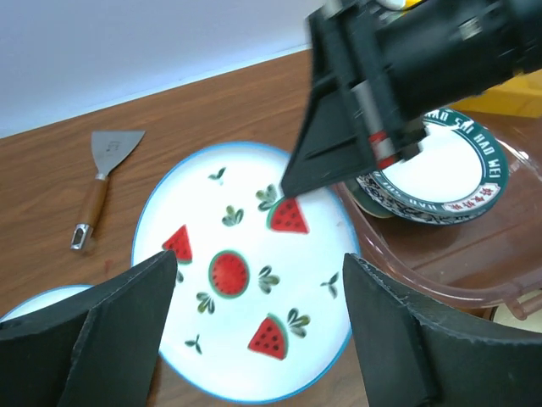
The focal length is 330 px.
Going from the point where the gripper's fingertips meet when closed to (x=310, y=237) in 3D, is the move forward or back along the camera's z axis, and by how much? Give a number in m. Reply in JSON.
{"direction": "forward", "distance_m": 0.104}

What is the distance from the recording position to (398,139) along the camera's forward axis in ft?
0.579

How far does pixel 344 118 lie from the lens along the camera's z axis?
207mm

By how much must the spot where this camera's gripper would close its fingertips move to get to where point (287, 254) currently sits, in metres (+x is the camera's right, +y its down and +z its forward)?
(0.017, 0.014, 0.113)

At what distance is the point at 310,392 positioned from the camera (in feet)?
1.210

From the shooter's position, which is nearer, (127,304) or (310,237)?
(127,304)

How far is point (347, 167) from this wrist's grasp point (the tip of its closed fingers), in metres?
0.099

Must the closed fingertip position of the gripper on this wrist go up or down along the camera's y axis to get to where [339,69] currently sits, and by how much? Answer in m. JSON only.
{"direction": "up", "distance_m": 0.102}

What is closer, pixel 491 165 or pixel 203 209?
pixel 203 209

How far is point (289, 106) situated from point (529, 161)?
40.2 centimetres

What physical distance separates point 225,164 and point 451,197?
320mm

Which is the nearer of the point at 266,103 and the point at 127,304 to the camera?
the point at 127,304

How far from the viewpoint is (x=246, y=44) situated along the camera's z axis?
631 mm

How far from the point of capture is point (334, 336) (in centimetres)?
24.8

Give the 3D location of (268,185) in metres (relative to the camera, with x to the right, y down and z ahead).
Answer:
(-0.007, -0.016, 0.260)

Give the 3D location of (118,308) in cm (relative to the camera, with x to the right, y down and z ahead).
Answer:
(-4.4, 2.9, 9.2)

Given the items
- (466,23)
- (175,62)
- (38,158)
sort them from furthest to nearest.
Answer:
1. (175,62)
2. (38,158)
3. (466,23)

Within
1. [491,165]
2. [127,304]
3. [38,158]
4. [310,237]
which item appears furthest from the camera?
[38,158]

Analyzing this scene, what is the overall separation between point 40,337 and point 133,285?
4.0cm

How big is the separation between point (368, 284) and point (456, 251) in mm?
407

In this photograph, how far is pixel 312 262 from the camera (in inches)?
10.01

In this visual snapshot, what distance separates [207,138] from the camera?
543 mm

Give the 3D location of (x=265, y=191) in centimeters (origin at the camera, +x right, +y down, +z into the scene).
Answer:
(-0.9, -1.2, 26.2)

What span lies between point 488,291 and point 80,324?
294 mm

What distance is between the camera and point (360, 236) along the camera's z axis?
29.4 cm

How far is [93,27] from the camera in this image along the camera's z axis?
0.502 meters

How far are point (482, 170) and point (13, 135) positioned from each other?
28.86 inches
